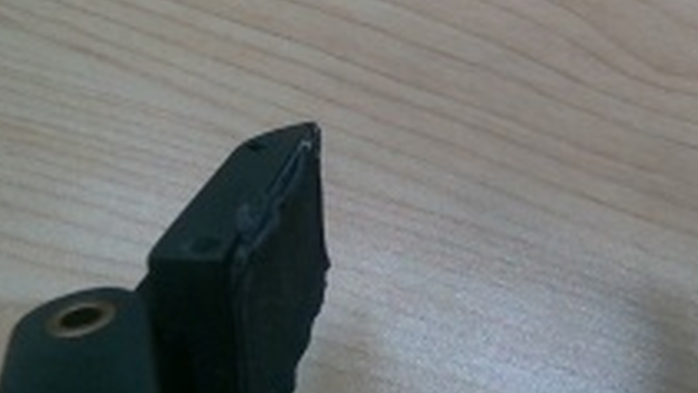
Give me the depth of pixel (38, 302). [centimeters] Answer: 13.4 centimeters
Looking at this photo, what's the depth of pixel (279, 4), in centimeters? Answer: 16.2 centimeters
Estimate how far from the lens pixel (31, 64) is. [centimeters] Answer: 16.2 centimeters
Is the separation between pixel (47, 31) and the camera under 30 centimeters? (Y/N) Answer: Y
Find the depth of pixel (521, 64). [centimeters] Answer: 14.5 centimeters
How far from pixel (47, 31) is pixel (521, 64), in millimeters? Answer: 104 millimeters
